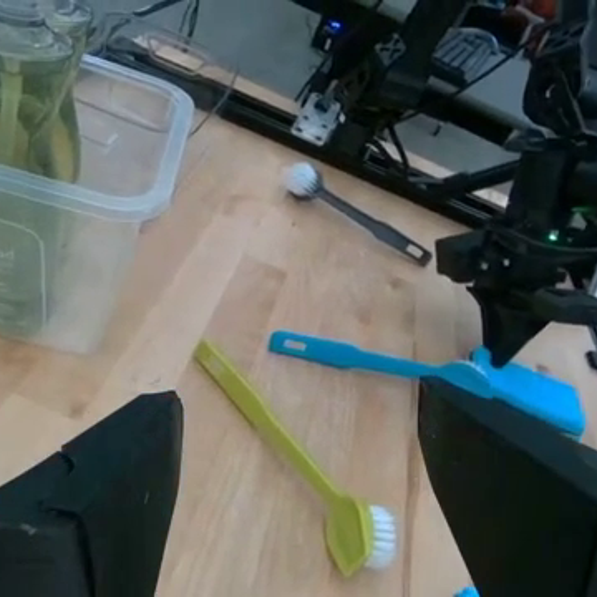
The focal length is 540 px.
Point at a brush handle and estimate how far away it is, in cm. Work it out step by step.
Location: (246, 398)
Edges: (199, 344), (332, 500)
Size in pixels = sqrt((332 - 199)^2 + (500 - 344)^2) = 205 px
Real size: about 15.1 cm
Depth = focal length * real size / size in pixels = 540 * 15.1 / 205 = 39.8 cm
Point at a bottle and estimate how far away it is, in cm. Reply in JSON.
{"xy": [14, 58], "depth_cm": 26.5}
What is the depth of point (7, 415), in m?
0.338
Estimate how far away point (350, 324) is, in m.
0.515
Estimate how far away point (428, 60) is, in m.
0.665
